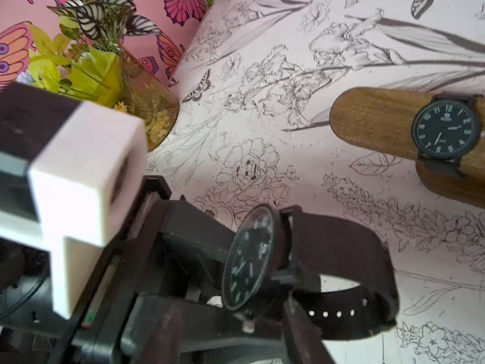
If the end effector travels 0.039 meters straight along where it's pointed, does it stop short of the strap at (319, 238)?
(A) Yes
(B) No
(B) No
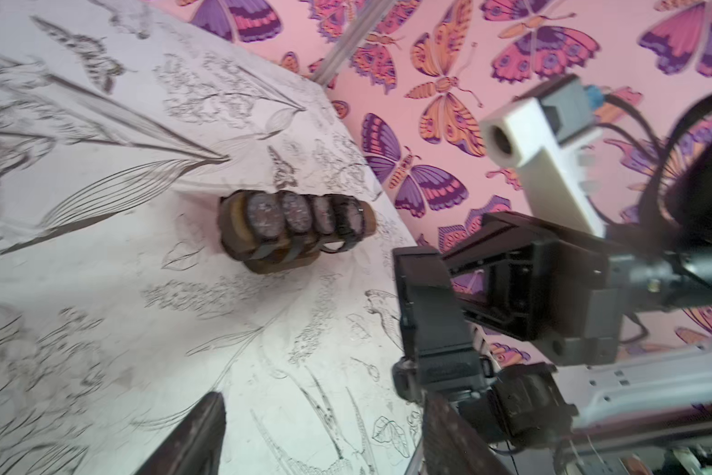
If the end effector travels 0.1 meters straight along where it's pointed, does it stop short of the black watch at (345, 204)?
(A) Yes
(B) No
(A) Yes
